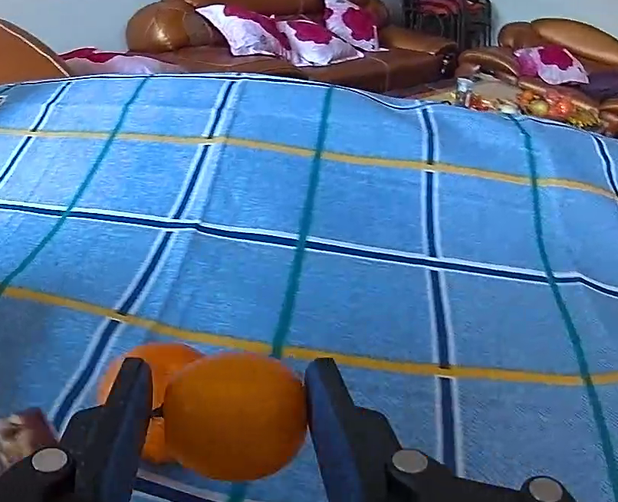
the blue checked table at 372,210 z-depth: 0.29 m
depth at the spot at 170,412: 0.11 m
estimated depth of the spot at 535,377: 0.20 m
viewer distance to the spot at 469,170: 0.31 m
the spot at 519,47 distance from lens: 3.10 m
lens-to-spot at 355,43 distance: 2.69 m
